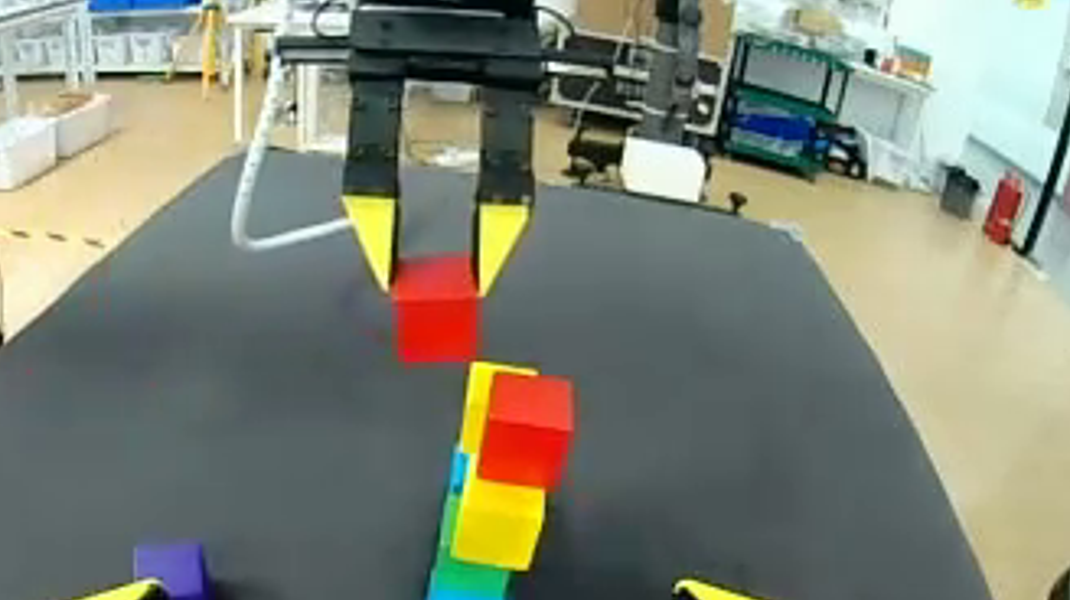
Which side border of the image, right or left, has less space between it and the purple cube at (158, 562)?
left
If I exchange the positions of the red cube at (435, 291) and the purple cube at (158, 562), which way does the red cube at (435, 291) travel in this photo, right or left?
left
